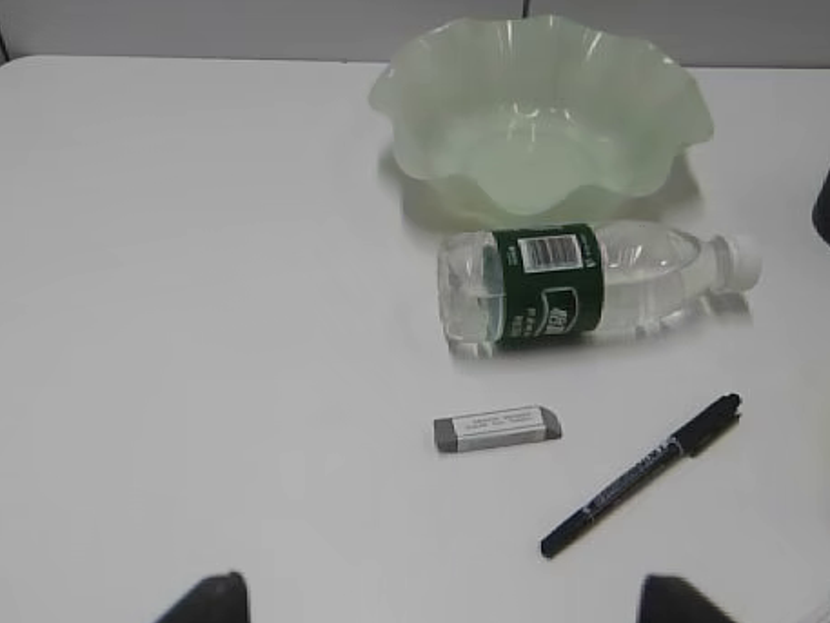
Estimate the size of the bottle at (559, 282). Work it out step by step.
Actual size ≈ 17.5 cm
Endpoints: (440, 292), (760, 266)
Size in pixels = √((760 − 440)² + (292 − 266)²) = 321 px
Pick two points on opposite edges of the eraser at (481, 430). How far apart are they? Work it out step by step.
Actual size ≈ 6.5 cm
Endpoints: (434, 437), (558, 420)
Size in pixels = √((558 − 434)² + (437 − 420)²) = 125 px
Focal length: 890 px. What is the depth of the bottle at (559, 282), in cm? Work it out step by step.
Depth = focal length × actual size ÷ size in pixels = 890 × 17.5 ÷ 321 = 48.5 cm
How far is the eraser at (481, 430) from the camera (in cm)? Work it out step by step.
Depth = focal length × actual size ÷ size in pixels = 890 × 6.5 ÷ 125 = 46.3 cm
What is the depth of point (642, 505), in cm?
42.5
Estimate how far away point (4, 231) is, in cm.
55.0
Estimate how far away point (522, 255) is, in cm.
45.8
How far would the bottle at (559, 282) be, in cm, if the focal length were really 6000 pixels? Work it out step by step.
Depth = focal length × actual size ÷ size in pixels = 6000 × 17.5 ÷ 321 = 327.1 cm
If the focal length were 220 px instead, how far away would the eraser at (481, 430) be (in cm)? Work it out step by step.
Depth = focal length × actual size ÷ size in pixels = 220 × 6.5 ÷ 125 = 11.4 cm
